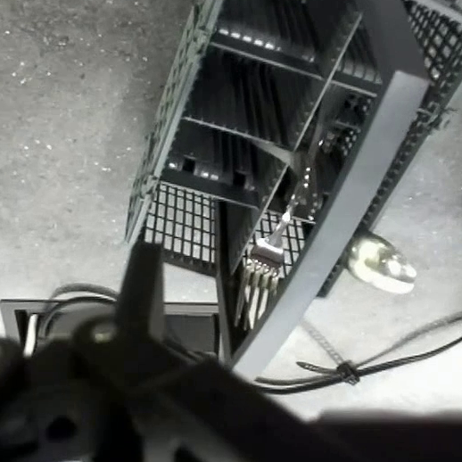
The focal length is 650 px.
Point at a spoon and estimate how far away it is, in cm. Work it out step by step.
Pixel: (379, 261)
Edge pixels: (372, 285), (392, 245)
Size in pixels = sqrt((392 - 372)^2 + (285 - 245)^2) = 45 px
Real size ≈ 3.0 cm
Depth = focal length * real size / size in pixels = 650 * 3.0 / 45 = 43.3 cm
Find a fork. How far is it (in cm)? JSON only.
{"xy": [266, 257], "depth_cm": 41.4}
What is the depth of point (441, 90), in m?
0.381
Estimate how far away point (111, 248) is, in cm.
59.4
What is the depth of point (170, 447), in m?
0.094
